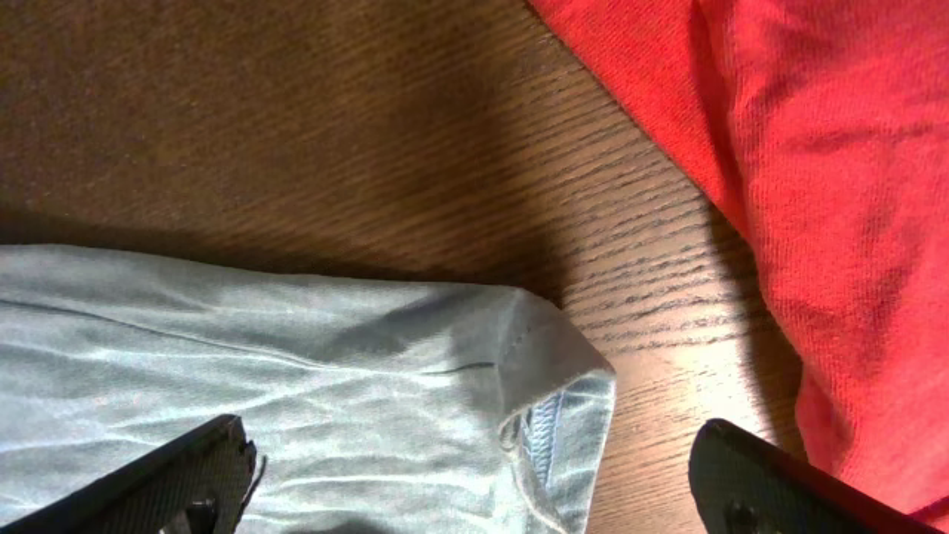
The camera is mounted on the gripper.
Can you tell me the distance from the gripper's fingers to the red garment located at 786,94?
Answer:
Around 9.3 centimeters.
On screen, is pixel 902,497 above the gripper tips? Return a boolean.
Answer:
False.
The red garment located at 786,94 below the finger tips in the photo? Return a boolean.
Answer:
False.
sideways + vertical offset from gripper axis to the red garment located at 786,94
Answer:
6.3 centimeters to the right and 6.3 centimeters up.
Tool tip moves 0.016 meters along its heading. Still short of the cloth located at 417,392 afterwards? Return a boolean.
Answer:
True
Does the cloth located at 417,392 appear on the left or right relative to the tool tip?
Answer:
Left.
